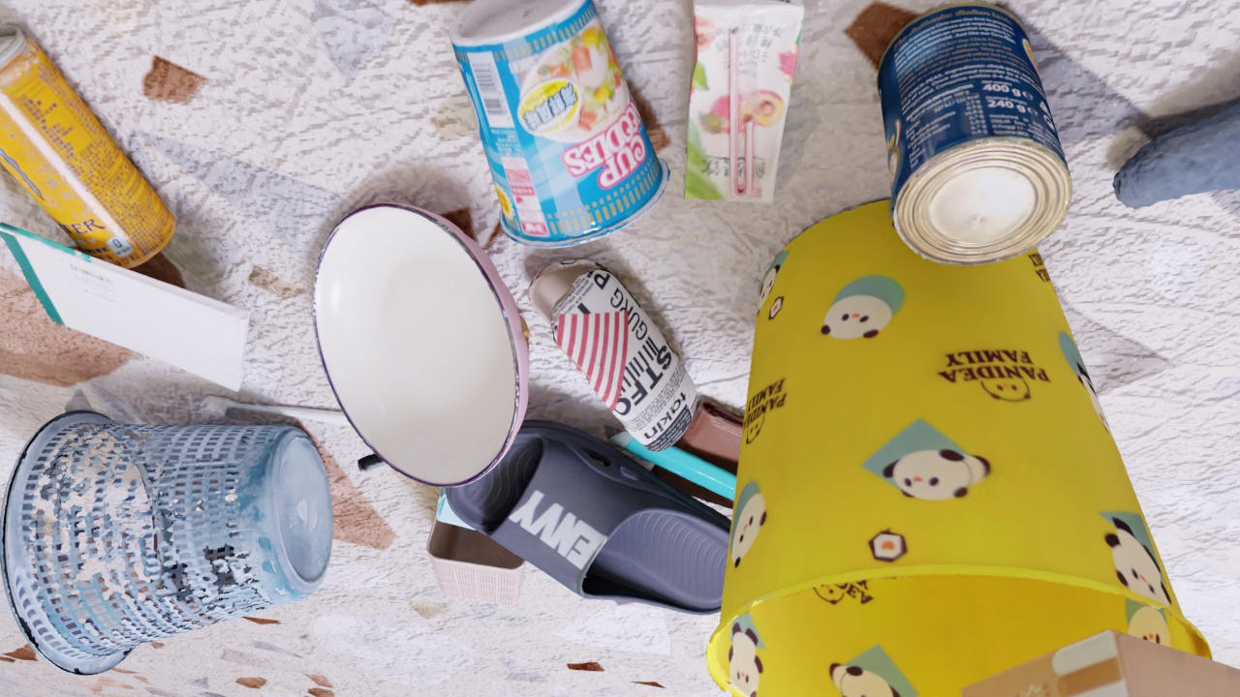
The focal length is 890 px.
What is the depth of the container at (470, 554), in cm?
84.5
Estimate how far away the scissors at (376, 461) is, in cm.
71.0
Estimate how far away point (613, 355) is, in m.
0.591
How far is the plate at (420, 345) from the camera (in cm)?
59.1
